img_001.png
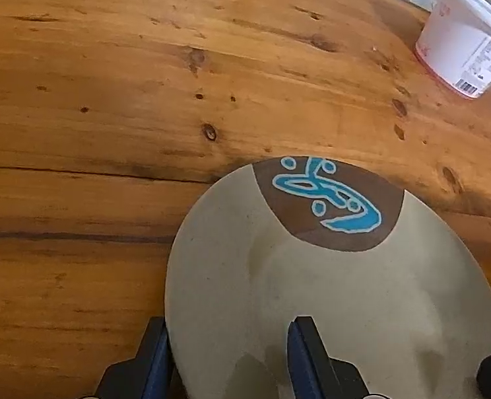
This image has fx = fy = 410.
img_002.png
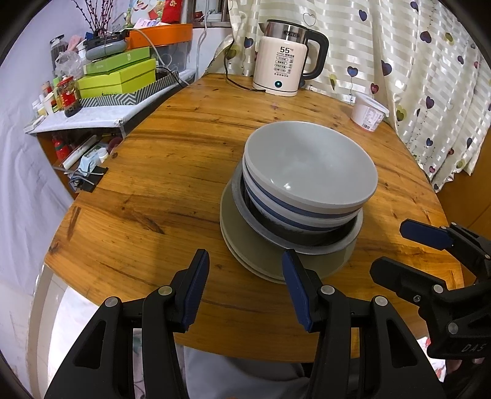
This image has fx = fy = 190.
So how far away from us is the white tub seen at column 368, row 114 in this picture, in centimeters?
About 39.6cm.
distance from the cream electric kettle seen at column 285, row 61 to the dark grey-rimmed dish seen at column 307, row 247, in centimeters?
About 50.3cm.
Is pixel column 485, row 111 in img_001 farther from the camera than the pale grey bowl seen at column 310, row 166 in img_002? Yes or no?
Yes.
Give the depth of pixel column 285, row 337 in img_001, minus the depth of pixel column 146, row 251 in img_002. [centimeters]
-4.5cm.
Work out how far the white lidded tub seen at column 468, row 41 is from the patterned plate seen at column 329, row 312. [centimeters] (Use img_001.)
About 31.2cm.
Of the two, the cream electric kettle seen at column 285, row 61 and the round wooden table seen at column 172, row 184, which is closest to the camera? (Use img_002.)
The round wooden table.
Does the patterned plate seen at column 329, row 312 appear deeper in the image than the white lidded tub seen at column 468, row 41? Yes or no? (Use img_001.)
No.
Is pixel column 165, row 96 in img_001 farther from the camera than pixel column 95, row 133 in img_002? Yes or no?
No.
